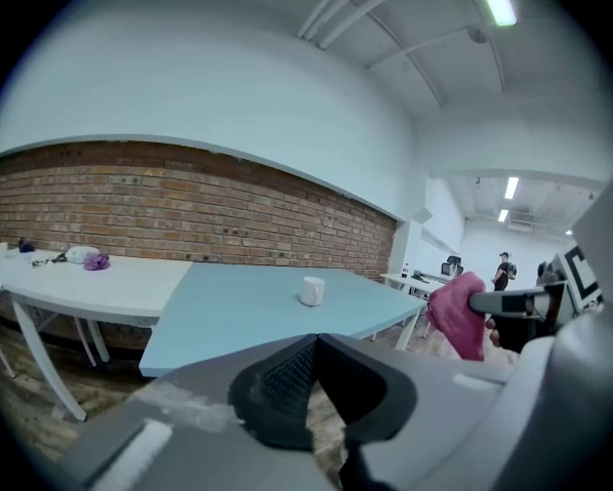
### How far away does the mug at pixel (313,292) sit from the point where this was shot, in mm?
498 mm

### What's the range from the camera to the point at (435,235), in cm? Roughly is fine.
209 cm

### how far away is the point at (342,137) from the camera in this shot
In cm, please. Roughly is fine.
102 cm

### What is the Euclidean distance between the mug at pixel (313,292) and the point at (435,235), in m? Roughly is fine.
2.65 m

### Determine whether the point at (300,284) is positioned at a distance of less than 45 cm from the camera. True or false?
False

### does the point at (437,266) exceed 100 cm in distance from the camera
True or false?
True

